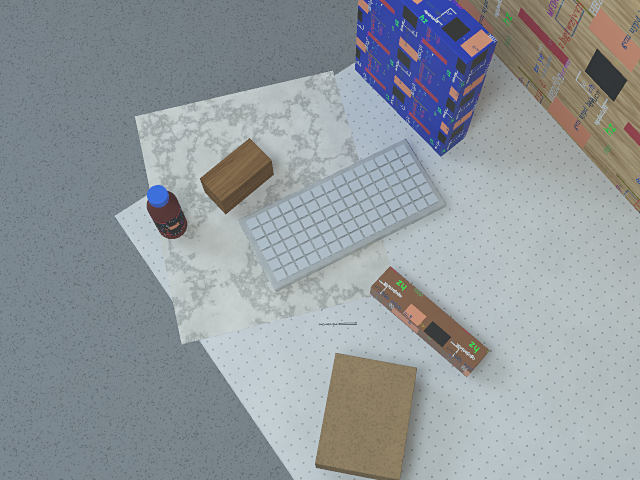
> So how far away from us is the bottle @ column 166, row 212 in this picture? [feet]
Roughly 4.1 feet
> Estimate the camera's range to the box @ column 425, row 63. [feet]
Roughly 4.0 feet
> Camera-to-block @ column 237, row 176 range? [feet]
Roughly 4.3 feet
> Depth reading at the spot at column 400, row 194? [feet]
Roughly 4.4 feet
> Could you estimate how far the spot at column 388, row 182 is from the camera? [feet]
Roughly 4.4 feet
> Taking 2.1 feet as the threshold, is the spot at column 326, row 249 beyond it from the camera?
Yep
